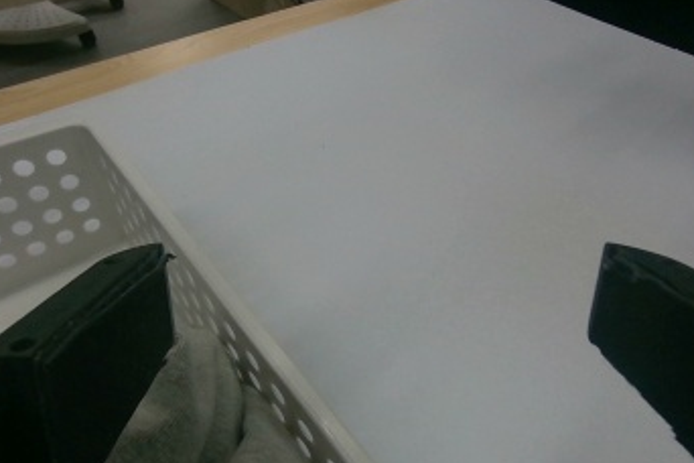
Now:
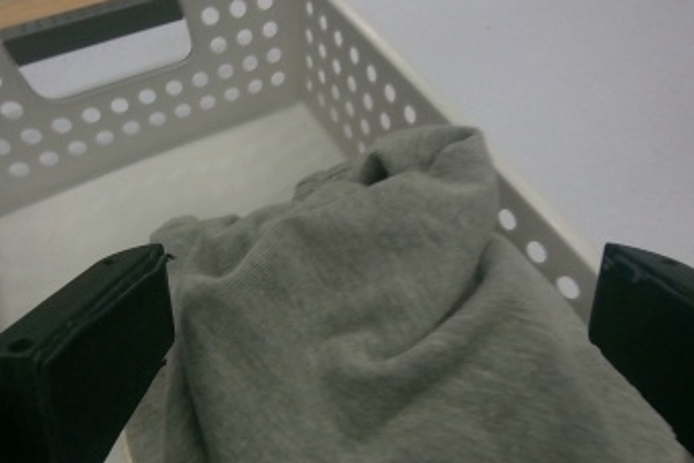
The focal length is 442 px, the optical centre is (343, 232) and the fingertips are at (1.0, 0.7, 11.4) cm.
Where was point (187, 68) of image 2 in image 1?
out of view
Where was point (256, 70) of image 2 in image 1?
[62, 221]
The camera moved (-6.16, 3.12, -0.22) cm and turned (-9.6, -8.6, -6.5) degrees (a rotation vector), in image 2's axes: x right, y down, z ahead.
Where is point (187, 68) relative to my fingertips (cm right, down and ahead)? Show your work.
Match in image 1: out of view, so can't triangulate
Depth ~ 23.5 cm
Right of the camera = (x - centre x) * depth / focal length = (187 - 343) * 23.5 / 442 = -8.3 cm
Down from the camera = (y - centre y) * depth / focal length = (68 - 232) * 23.5 / 442 = -8.7 cm
From the fingertips = (right, down, depth) - fingertips = (-8.3, -8.7, 23.5) - (1.0, 0.7, 11.4) = (-9.3, -9.4, 12.1) cm
Is that point where the fingertips would close? no
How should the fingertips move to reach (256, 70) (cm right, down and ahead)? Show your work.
Match in image 1: (62, 221)
Lens distortion: small
Without the rotation = (62, 221) rotated by (9.6, 8.6, 6.5) degrees = (149, 123)
Shift in x = 149 - 256 = -107 px
Pixels from centre = 149 - 343 = -194 px
Depth = (focal length * move right - pixels from centre * move ahead) / shift = (442 * (-6.16) - (-194) * (-0.22)) / (-107) = (-2722.72 - 42.68) / (-107) = -2765.4 / (-107) = 25.8 cm
Right of the camera = (x - centre x) * depth / focal length = (256 - 343) * 25.8 / 442 = -5.1 cm
Down from the camera = (y - centre y) * depth / focal length = (70 - 232) * 25.8 / 442 = -9.5 cm
From the fingertips = (right, down, depth) - fingertips = (-5.1, -9.5, 25.8) - (1.0, 0.7, 11.4) = (-6.1, -10.2, 14.4) cm
Is that point where the fingertips would close? no
